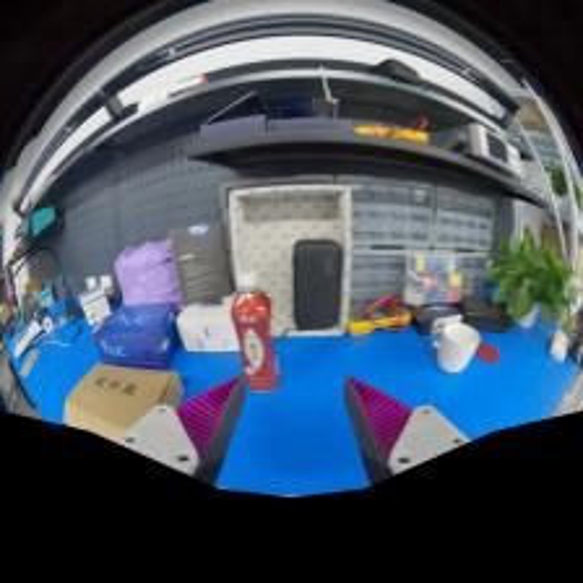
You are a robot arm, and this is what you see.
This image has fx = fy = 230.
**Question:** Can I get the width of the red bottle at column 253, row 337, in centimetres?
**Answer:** around 4.5 cm

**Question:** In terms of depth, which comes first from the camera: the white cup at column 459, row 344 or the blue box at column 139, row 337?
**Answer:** the white cup

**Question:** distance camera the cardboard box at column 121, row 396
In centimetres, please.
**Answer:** around 26.5 cm

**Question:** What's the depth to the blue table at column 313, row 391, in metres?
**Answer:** around 0.387 m

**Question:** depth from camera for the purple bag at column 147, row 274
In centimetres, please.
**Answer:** around 51.7 cm

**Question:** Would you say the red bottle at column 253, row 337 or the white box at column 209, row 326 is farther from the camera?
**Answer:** the white box

